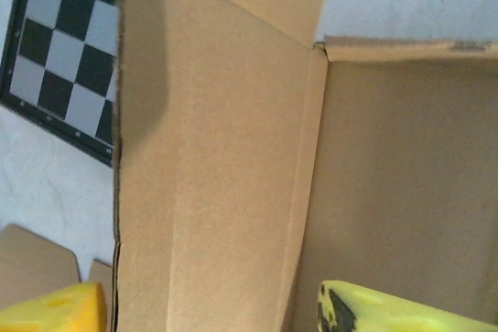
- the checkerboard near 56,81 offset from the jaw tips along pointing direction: 28.8 cm
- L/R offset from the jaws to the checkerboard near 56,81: 15.1 cm left
